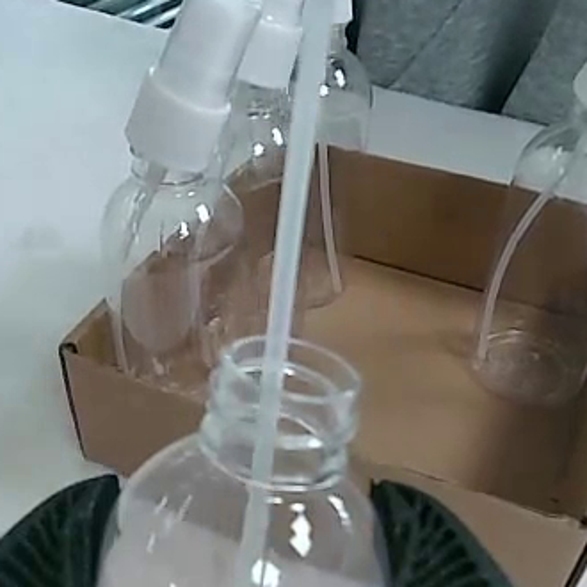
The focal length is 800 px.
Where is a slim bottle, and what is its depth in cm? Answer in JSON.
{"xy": [166, 582], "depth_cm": 11.2}
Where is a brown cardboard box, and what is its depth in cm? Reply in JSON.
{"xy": [522, 472], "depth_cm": 26.5}
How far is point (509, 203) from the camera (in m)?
0.260
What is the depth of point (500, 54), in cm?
44.2
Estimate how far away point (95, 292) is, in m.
0.338
